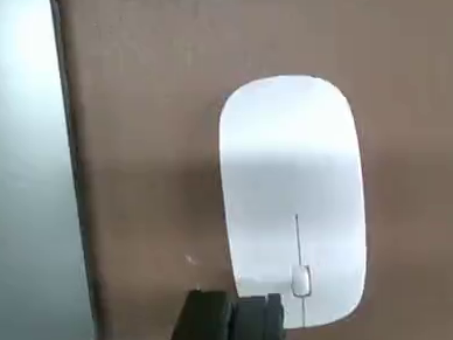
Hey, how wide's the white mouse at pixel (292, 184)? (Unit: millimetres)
61

